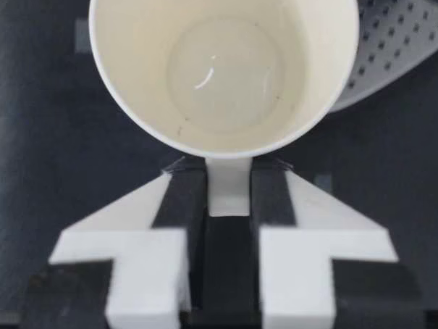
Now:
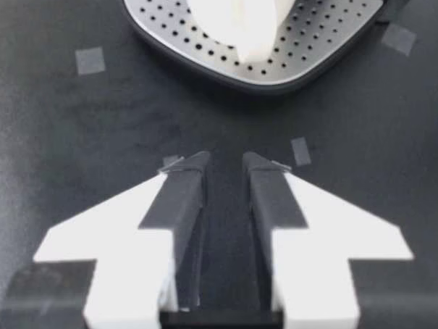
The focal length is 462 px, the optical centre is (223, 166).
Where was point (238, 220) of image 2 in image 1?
[237, 259]
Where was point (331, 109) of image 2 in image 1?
[371, 142]
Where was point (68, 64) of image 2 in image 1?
[65, 36]
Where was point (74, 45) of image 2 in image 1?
[74, 13]
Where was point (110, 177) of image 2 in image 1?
[96, 184]
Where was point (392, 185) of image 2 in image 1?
[424, 247]
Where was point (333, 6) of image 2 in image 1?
[401, 20]
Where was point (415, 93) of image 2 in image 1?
out of view
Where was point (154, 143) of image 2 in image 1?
[154, 151]
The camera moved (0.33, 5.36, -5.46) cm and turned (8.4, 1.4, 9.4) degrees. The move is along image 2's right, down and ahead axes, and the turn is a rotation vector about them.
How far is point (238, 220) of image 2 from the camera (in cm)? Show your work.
In image 1: (237, 259)
Lens distortion: small
Corrected for the turn = (237, 259) rotated by (-8.4, -1.4, -9.4) degrees = (247, 329)
Disparity in y = 329 - 220 = 109 px
Pixels from centre = 329 - 166 = 163 px
Depth = (focal length * move down - pixels from centre * move ahead) / disparity = (462 * 5.36 - 163 * (-5.46)) / 109 = (2476.32 - (-889.98)) / 109 = 3366.3 / 109 = 30.9 cm
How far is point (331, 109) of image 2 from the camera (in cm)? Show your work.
In image 1: (371, 142)
Lens distortion: small
Corrected for the turn = (371, 142) rotated by (-8.4, -1.4, -9.4) degrees = (358, 187)
Disparity in y = 187 - 109 = 78 px
Pixels from centre = 187 - 166 = 21 px
Depth = (focal length * move down - pixels from centre * move ahead) / disparity = (462 * 5.36 - 21 * (-5.46)) / 78 = (2476.32 - (-114.66)) / 78 = 2590.98 / 78 = 33.2 cm
